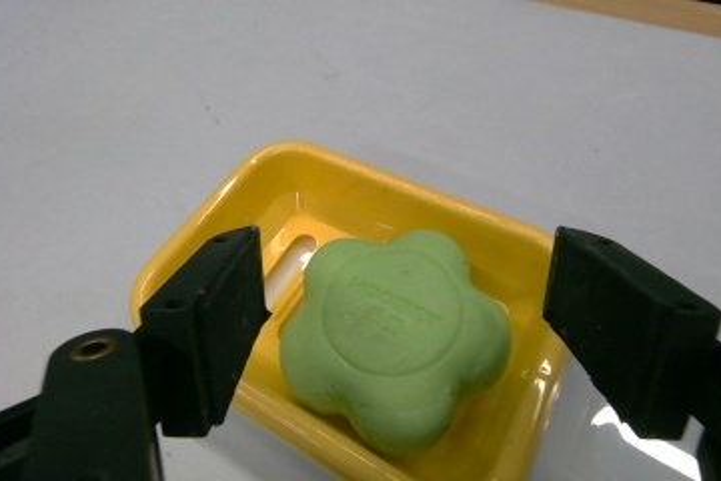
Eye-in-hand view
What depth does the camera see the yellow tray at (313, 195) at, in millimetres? roughly 180 millimetres
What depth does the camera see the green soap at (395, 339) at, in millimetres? roughly 113 millimetres
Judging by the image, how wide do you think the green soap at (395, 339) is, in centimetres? roughly 6.0 centimetres
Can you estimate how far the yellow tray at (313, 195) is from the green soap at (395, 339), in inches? roughly 3.3 inches
